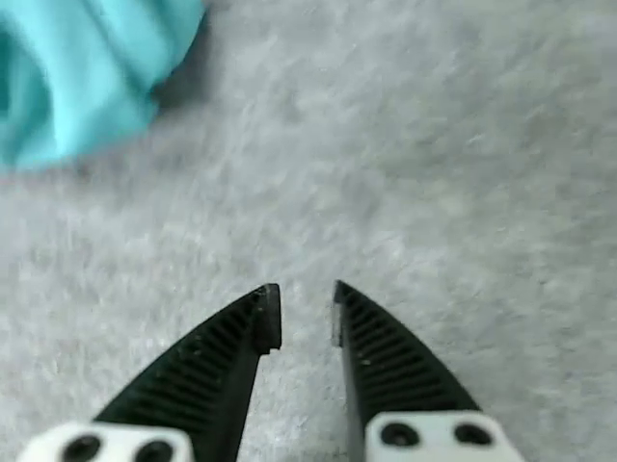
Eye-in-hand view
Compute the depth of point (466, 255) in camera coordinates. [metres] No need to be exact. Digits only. 0.19
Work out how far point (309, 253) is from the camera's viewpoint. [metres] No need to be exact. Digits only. 0.19
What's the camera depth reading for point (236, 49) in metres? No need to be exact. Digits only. 0.17
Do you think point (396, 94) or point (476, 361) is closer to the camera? point (396, 94)
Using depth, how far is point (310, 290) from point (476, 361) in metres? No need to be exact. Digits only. 0.08
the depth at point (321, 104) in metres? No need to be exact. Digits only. 0.17
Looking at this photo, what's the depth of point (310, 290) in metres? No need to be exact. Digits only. 0.19
